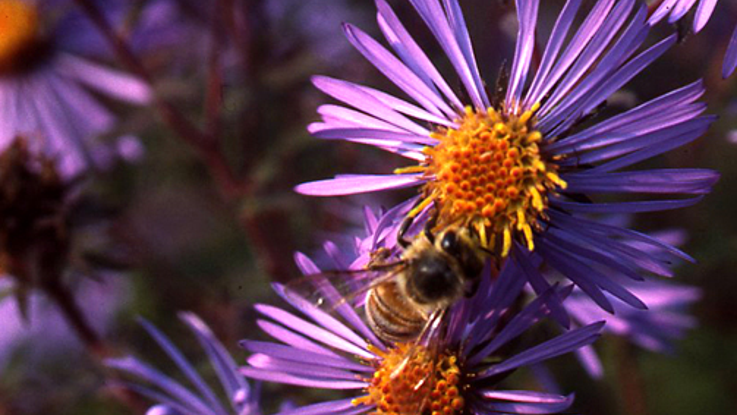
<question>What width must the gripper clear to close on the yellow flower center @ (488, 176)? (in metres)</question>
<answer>0.012</answer>
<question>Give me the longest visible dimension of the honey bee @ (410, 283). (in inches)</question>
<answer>0.6</answer>
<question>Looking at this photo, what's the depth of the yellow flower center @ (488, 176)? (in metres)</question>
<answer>0.134</answer>
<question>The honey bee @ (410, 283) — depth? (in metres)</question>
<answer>0.130</answer>
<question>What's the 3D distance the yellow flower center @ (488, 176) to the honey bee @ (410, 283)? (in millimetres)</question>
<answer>11</answer>
